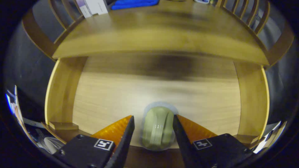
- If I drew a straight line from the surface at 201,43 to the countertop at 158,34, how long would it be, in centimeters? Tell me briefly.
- Somewhere around 7.0 cm.
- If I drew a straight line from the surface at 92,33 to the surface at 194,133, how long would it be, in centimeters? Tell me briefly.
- Somewhere around 26.3 cm.
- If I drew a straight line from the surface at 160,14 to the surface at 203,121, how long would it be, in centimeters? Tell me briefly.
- Somewhere around 29.0 cm.
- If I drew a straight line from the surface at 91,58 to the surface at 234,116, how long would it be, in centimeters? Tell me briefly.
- Somewhere around 46.5 cm.
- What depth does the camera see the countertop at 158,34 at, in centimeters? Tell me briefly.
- About 14.1 cm from the camera.
